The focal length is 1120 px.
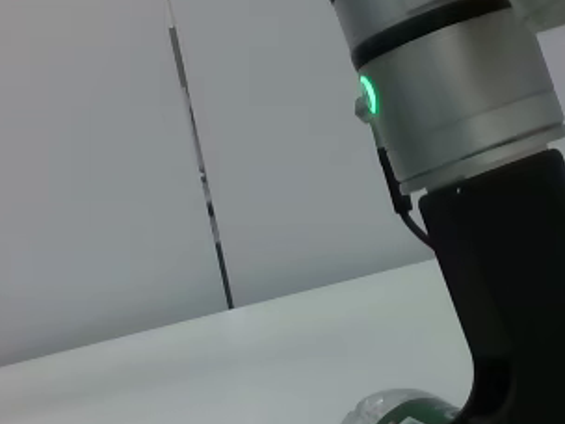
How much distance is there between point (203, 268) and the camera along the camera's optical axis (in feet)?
2.855

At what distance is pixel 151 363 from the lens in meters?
0.766

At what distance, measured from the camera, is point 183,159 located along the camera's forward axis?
85.0cm

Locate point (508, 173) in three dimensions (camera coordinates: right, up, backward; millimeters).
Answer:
(67, 11, -331)

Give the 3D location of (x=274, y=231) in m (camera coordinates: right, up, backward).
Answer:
(-0.007, -0.015, -0.878)

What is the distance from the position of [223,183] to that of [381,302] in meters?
0.154

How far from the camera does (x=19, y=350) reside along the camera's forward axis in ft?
2.772

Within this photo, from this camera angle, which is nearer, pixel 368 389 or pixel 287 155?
pixel 368 389

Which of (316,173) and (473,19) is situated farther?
(316,173)

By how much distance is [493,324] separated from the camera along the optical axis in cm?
33.0

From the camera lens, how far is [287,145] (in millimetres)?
866

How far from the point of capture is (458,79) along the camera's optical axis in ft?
1.088

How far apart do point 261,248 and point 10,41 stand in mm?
235

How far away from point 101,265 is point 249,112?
0.158 meters

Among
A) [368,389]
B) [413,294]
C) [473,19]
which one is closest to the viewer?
[473,19]

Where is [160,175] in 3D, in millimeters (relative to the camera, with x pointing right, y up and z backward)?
(-90, 27, -848)

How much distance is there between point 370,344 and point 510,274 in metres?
0.401

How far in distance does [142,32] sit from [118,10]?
0.87 inches

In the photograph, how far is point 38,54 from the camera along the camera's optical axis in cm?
81.1

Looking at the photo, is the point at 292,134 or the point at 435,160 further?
the point at 292,134

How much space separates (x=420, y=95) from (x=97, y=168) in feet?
1.737

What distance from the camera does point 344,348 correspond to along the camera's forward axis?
28.51 inches

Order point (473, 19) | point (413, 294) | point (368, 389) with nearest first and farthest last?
point (473, 19), point (368, 389), point (413, 294)
